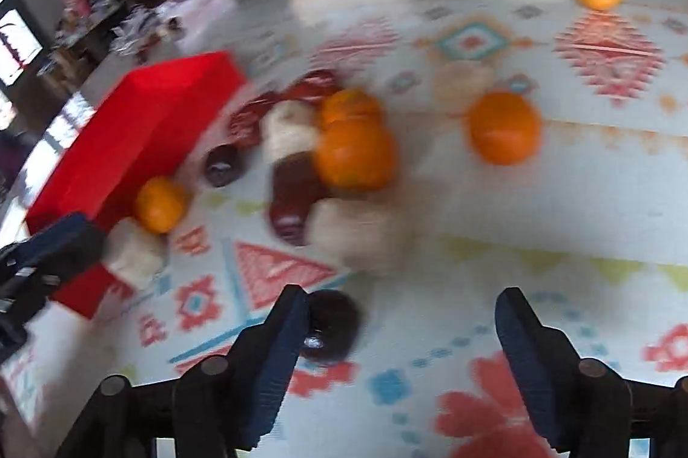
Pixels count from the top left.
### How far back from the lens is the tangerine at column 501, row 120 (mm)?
148mm

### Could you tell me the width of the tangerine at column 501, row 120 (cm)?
3.2cm

